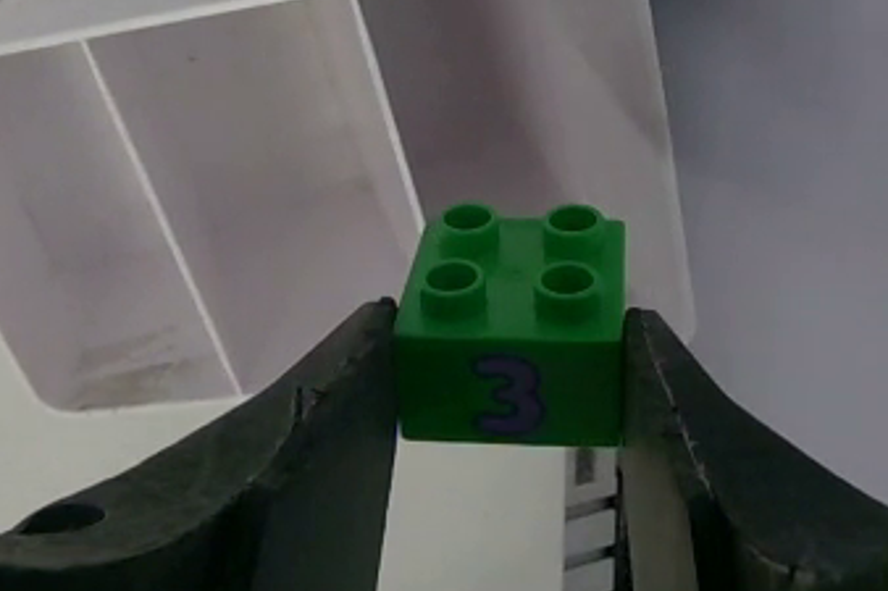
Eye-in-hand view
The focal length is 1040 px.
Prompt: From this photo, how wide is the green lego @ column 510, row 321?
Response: roughly 0.029 m

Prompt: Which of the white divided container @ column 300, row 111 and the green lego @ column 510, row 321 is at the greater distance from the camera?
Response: the white divided container

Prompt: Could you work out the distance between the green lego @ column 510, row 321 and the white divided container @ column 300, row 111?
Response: roughly 0.192 m

